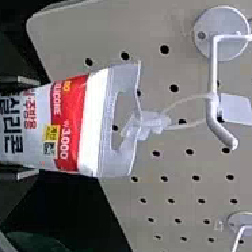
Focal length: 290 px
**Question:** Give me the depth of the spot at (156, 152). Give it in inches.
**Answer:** 9.8 in

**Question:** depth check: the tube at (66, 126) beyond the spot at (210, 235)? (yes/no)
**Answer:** no

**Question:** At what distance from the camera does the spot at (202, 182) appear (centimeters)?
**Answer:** 25.0 cm

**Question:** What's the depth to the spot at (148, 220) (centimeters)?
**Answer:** 30.5 cm

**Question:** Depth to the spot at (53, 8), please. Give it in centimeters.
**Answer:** 20.7 cm

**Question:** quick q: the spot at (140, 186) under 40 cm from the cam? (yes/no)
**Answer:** yes

